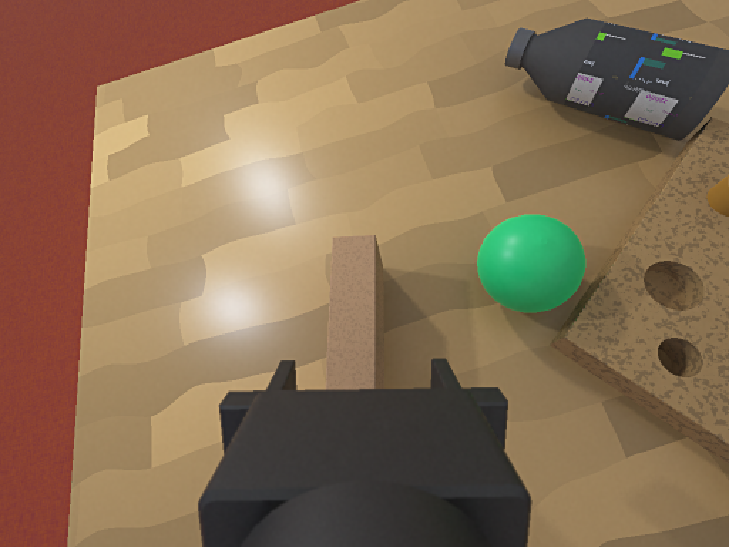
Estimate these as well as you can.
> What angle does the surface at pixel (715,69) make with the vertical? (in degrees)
About 73 degrees.
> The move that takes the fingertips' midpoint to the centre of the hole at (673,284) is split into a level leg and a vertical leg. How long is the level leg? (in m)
About 0.203 metres.
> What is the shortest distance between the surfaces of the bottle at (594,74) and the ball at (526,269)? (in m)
About 0.127 metres.
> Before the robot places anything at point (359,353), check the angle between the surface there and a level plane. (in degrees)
About 0 degrees.
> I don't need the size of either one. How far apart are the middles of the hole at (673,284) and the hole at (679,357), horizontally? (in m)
About 0.047 metres.
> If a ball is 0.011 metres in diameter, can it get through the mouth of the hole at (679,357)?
Yes.
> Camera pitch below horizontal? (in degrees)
About 67 degrees.
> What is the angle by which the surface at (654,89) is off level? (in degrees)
About 57 degrees.
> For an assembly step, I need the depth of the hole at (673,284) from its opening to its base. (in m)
About 0.017 metres.
